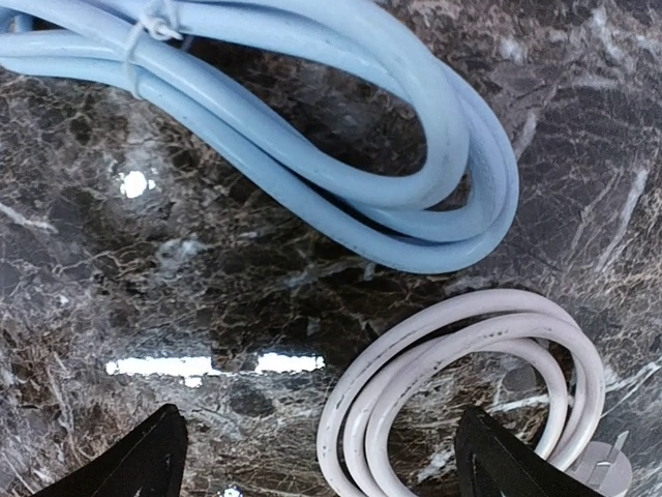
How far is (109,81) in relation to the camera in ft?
0.24

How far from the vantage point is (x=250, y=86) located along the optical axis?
8.9cm

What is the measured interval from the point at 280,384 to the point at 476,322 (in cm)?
6.5

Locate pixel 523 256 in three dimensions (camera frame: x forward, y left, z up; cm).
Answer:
(9.7, -6.2, -0.2)

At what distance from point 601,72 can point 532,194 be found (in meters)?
0.05

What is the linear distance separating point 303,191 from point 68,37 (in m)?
0.07

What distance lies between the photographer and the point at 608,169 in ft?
0.29

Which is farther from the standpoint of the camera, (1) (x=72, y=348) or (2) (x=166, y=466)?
(1) (x=72, y=348)

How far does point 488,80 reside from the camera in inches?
3.36

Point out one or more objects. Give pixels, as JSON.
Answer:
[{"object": "white cable coil", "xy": [465, 383]}]

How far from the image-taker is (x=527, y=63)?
0.273ft

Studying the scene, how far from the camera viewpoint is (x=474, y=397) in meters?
0.11

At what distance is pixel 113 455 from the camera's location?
6.2 cm

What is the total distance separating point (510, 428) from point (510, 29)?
14.0 cm

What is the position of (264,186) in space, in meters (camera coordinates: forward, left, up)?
(0.082, 0.013, 0.015)

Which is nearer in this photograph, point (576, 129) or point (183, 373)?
point (576, 129)

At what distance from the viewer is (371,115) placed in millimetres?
90
